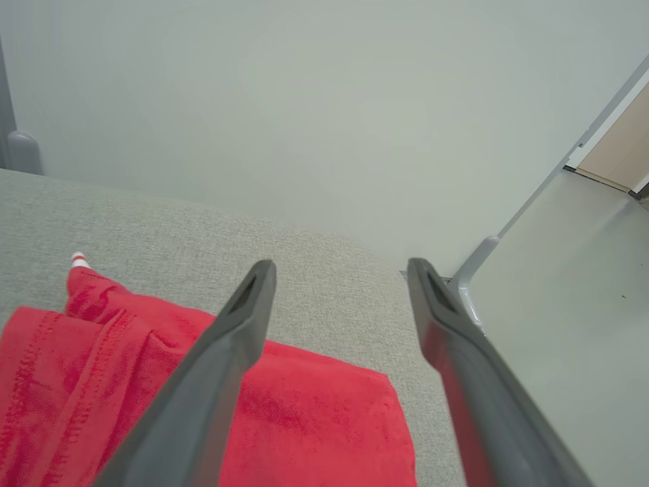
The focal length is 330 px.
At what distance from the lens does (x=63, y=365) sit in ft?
0.461

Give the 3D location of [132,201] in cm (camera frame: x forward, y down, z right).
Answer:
(29.9, -3.8, -17.3)

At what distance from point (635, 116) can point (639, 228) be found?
100.7cm

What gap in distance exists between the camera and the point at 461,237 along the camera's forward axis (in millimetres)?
788

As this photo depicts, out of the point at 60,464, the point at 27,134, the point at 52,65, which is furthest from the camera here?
the point at 27,134

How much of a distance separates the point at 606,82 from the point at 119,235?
78.6cm

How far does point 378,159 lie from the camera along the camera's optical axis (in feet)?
2.022

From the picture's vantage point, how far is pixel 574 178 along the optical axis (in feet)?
9.384

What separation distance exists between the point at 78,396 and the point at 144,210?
0.194 m

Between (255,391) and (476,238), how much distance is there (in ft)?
2.445

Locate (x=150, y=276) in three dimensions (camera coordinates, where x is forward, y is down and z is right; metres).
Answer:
(0.240, 0.024, -0.125)

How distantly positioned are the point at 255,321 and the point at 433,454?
0.684 ft

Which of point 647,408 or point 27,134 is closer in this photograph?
point 27,134

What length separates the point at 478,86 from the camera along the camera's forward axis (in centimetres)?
54.7

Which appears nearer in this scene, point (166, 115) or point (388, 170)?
point (166, 115)

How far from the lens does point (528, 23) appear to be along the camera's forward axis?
490mm

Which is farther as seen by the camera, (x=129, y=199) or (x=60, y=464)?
(x=129, y=199)

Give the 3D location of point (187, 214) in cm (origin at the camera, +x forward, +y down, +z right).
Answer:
(31.3, -2.8, -12.8)

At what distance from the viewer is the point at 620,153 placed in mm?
2884

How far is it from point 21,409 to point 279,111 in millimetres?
493

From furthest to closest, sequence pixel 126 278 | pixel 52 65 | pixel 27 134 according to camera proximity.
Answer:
pixel 27 134 > pixel 52 65 > pixel 126 278

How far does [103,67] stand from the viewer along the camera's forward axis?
458 millimetres

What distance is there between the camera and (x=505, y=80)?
0.547 metres
